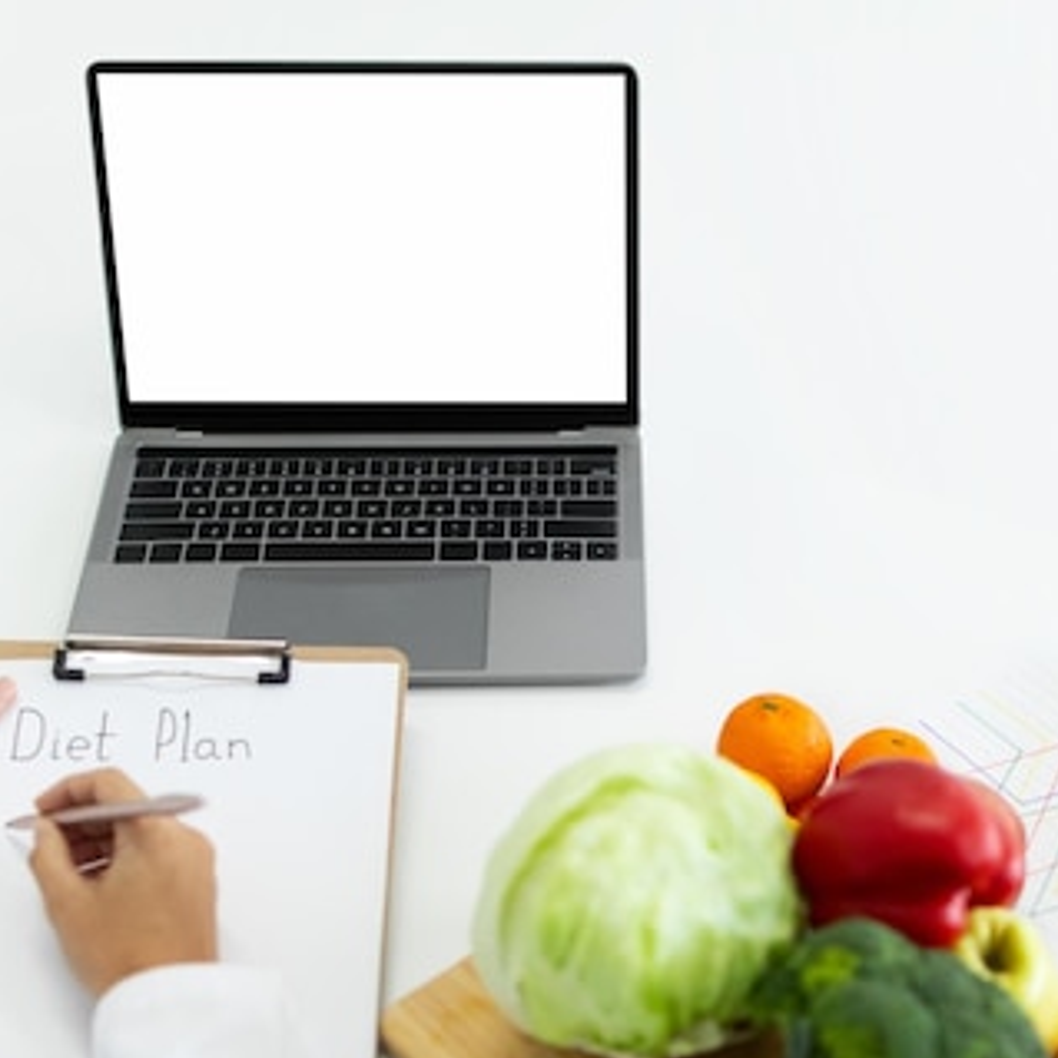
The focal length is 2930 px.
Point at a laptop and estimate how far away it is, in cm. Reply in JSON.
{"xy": [376, 363], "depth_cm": 163.6}
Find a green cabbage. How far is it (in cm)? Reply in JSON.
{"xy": [638, 903], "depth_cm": 123.8}
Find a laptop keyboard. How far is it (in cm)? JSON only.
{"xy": [369, 505], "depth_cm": 162.5}
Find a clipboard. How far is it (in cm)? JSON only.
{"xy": [8, 983], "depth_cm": 136.3}
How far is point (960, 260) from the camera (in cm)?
181.7
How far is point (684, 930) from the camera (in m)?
1.241
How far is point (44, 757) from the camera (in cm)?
145.8
